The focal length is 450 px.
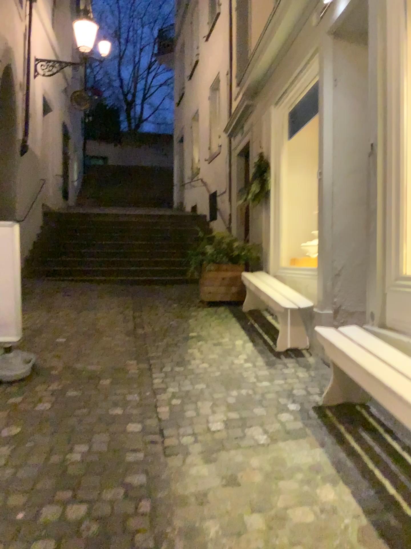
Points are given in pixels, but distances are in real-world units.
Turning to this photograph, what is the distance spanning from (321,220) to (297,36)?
6.14 feet

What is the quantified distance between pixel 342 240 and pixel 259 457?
2.06 m

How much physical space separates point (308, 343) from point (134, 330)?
1.79m

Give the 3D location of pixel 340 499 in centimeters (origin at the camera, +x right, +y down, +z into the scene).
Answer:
(58, 98, 193)

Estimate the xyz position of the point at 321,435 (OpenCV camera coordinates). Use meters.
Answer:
(0.64, 0.91, 2.49)

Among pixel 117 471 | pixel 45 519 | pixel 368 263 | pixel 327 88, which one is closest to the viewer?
pixel 45 519

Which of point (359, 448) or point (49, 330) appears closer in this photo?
point (359, 448)

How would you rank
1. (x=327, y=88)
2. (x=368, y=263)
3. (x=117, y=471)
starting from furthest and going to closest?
(x=327, y=88) > (x=368, y=263) > (x=117, y=471)

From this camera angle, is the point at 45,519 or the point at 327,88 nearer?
the point at 45,519

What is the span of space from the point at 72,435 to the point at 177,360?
4.58 feet

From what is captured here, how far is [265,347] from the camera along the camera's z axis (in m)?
4.10

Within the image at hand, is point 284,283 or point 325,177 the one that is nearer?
point 325,177

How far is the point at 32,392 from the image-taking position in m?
3.06

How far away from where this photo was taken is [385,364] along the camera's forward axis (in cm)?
214

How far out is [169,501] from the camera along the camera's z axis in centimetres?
199

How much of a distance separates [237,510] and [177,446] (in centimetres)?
60

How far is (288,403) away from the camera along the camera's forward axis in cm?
290

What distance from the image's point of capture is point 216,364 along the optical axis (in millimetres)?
3686

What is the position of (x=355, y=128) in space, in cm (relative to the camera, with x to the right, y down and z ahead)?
(124, -115, 375)

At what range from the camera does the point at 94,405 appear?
293cm

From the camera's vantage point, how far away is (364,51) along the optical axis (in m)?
3.66

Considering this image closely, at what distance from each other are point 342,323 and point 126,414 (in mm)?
1908

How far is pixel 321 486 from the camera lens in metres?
2.04
